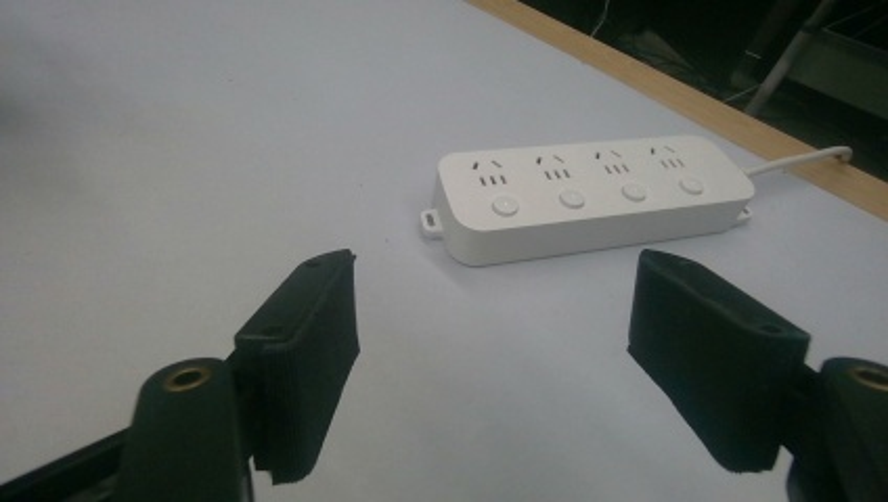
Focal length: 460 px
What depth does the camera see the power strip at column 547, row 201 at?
26.2cm
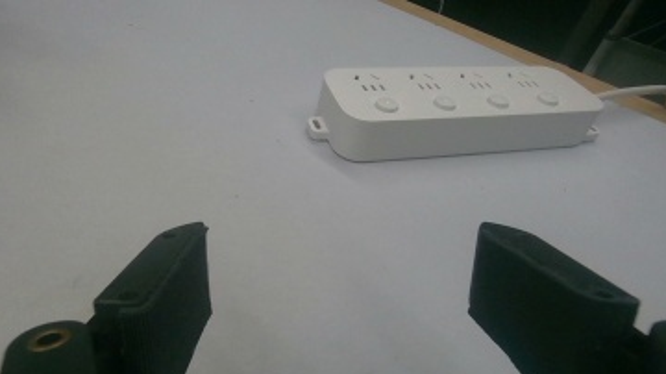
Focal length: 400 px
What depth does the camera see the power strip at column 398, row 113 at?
24.5cm
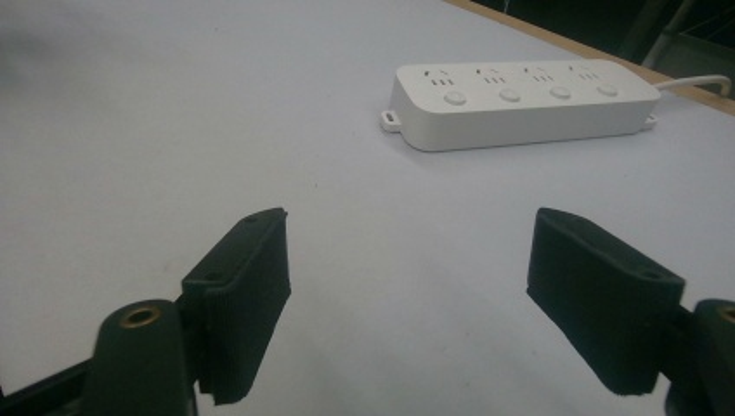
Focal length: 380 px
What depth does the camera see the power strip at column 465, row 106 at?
24.4cm
